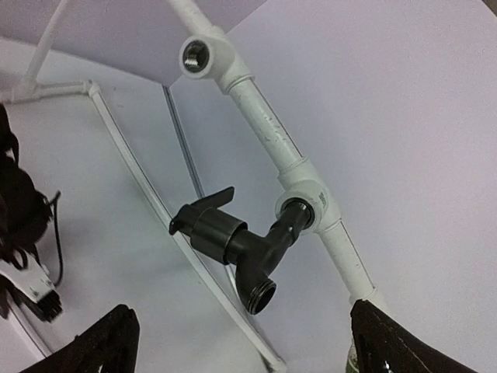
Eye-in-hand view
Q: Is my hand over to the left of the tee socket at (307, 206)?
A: Yes
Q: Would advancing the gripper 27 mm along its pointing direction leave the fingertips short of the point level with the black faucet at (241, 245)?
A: Yes
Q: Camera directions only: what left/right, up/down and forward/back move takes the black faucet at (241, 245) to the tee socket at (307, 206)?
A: 50 mm to the right, then 19 mm up, then 48 mm forward
